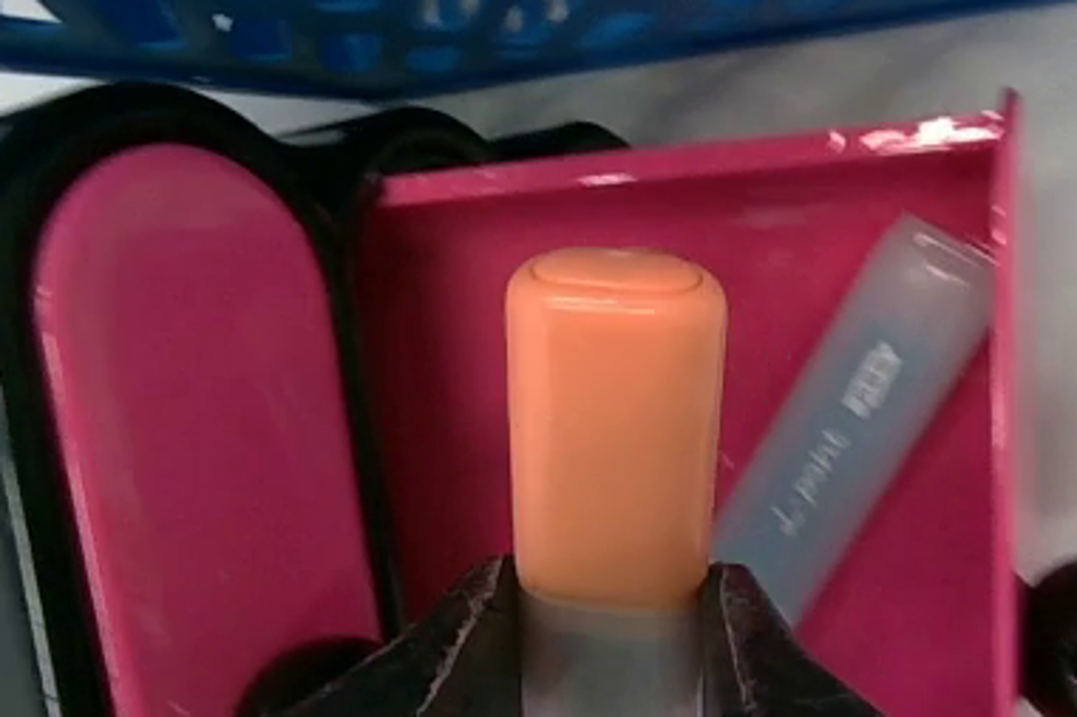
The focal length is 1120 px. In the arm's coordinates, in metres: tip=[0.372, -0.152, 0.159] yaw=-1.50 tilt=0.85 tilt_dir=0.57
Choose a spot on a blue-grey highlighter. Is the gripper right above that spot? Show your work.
Blue-grey highlighter: pixel (863, 423)
Going straight down, the gripper lands at: (616, 586)
Error right in the picture ~ 0.012 m
Error up in the picture ~ 0.015 m
Picture right, in the arm's axes = (cos(yaw), sin(yaw)) = (cos(-1.50), sin(-1.50)) = (0.071, -0.997)
Picture up, in the arm's axes = (-sin(yaw), cos(yaw)) = (0.997, 0.071)
Move = error right * picture right + error up * picture up = 0.012 * (0.071, -0.997) + 0.015 * (0.997, 0.071) = (0.016, -0.011) m
Goal = tip + move = (0.372, -0.152) + (0.016, -0.011) = (0.388, -0.163) m
Distance to move = sqrt(0.016**2 + (-0.011)**2) = 0.019 m
Lined up (within 0.02 m)? 0.019 < 0.02, so yes
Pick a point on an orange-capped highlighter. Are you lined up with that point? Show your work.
Orange-capped highlighter: pixel (610, 423)
Going straight down, the gripper lands at: (616, 586)
Error right in the picture ~ 0.012 m
Error up in the picture ~ 0.025 m
Picture right, in the arm's axes = (cos(yaw), sin(yaw)) = (cos(-1.50), sin(-1.50)) = (0.071, -0.997)
Picture up, in the arm's axes = (-sin(yaw), cos(yaw)) = (0.997, 0.071)
Move = error right * picture right + error up * picture up = 0.012 * (0.071, -0.997) + 0.025 * (0.997, 0.071) = (0.026, -0.010) m
Goal = tip + move = (0.372, -0.152) + (0.026, -0.010) = (0.398, -0.162) m
Distance to move = sqrt(0.026**2 + (-0.010)**2) = 0.028 m
Lined up (within 0.02 m)? 0.028 >= 0.02, so no
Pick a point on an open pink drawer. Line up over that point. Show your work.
Open pink drawer: pixel (877, 593)
Going straight down, the gripper lands at: (616, 586)
Error right in the picture ~ 0.008 m
Error up in the picture ~ -0.022 m
Picture right, in the arm's axes = (cos(yaw), sin(yaw)) = (cos(-1.50), sin(-1.50)) = (0.071, -0.997)
Picture up, in the arm's axes = (-sin(yaw), cos(yaw)) = (0.997, 0.071)
Move = error right * picture right + error up * picture up = 0.008 * (0.071, -0.997) + (-0.022) * (0.997, 0.071) = (-0.021, -0.010) m
Goal = tip + move = (0.372, -0.152) + (-0.021, -0.010) = (0.351, -0.162) m
Distance to move = sqrt((-0.021)**2 + (-0.010)**2) = 0.023 m
Lined up to begin with (within 0.02 m)? 0.023 >= 0.02, so no
